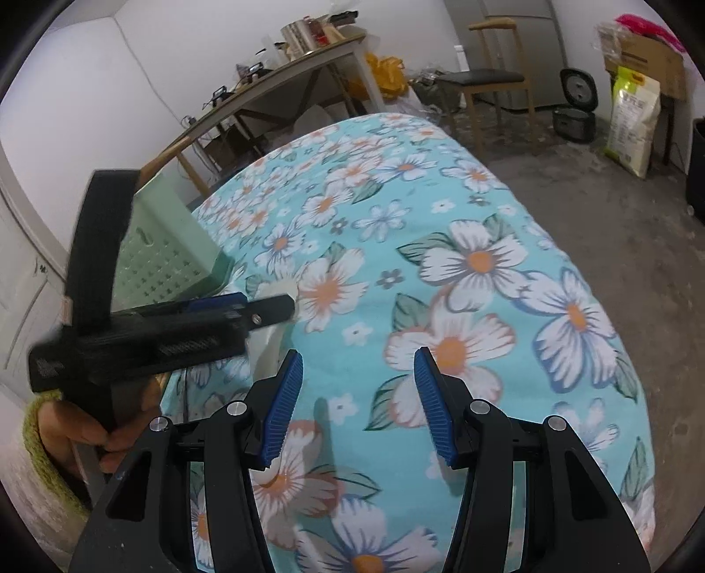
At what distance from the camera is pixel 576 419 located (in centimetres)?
7.9

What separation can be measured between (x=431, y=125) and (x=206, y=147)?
1754 mm

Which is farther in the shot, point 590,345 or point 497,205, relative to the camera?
point 497,205

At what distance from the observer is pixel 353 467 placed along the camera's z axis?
10.6 cm

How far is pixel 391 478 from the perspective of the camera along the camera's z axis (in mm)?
96

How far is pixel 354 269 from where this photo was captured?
191 mm

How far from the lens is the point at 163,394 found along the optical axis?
19.7 cm

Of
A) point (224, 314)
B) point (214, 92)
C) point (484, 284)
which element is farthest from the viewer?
point (214, 92)

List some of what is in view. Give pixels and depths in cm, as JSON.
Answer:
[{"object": "basket", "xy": [163, 251], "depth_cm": 22.5}, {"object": "wooden side table", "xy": [282, 74], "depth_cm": 71.3}]

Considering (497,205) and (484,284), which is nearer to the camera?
(484,284)

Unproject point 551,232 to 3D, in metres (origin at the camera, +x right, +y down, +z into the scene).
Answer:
(0.631, -0.191, 0.718)

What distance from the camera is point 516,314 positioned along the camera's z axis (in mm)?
121

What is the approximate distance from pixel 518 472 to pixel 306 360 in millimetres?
131

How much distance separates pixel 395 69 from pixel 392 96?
0.221m

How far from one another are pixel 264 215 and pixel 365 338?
246mm

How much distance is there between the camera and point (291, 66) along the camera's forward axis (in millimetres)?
689

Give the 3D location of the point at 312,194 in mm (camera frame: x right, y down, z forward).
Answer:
(-55, -108, 291)

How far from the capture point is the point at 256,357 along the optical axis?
0.177 meters
